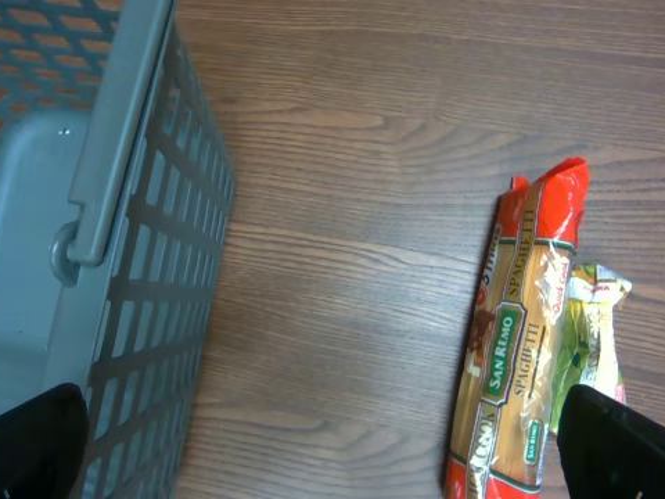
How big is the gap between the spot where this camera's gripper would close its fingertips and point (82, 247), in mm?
109

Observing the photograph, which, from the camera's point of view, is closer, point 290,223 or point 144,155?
point 144,155

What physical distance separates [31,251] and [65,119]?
135mm

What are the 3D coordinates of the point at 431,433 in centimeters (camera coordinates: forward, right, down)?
(39.1, 8.5, 15.9)

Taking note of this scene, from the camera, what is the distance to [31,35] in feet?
1.009

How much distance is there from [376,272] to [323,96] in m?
0.178

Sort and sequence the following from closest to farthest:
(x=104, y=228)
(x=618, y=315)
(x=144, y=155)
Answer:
(x=104, y=228), (x=144, y=155), (x=618, y=315)

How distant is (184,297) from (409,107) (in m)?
0.273

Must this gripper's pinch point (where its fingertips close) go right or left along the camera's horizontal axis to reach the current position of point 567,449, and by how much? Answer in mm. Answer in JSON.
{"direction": "right", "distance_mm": 45}

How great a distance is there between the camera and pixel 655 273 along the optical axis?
1.307 feet

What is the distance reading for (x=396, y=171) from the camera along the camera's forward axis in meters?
0.423

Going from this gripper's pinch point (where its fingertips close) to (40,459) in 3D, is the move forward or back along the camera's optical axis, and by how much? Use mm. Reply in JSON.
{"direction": "back", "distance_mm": 30}

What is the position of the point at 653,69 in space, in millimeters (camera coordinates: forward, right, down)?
(424, 297, -166)

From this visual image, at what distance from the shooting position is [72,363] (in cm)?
15.8

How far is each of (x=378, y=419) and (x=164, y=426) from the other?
183 millimetres

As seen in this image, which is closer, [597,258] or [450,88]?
[597,258]

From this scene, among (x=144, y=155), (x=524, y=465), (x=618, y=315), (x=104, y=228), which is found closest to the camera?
(x=104, y=228)

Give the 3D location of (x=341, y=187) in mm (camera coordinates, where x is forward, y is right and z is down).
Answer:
(424, 8, -58)

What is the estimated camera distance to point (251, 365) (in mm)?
407

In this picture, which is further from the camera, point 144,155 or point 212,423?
point 212,423

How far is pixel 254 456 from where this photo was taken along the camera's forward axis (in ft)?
1.298

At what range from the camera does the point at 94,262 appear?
6.20 inches

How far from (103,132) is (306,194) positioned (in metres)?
0.268

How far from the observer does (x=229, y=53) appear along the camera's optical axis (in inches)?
17.64

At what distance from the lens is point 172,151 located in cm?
22.9

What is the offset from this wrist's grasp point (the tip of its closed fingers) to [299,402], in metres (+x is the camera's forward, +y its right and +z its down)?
(0.305, -0.025, 0.103)

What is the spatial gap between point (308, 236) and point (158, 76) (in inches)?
9.86
